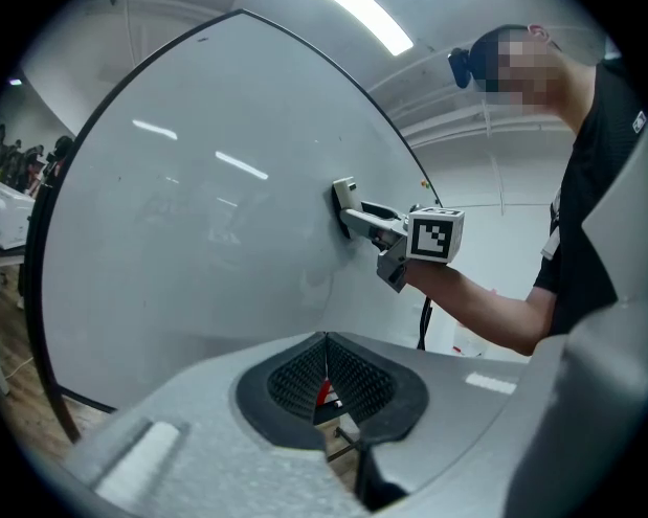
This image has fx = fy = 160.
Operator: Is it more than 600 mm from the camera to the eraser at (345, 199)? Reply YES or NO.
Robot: NO
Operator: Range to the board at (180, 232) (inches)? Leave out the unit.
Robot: 6.4
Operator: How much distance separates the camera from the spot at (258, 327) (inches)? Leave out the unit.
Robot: 9.1
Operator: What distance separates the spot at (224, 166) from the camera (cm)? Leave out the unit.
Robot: 18.7
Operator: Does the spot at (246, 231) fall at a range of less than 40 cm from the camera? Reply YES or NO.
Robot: YES
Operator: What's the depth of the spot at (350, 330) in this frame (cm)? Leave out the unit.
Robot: 35.7
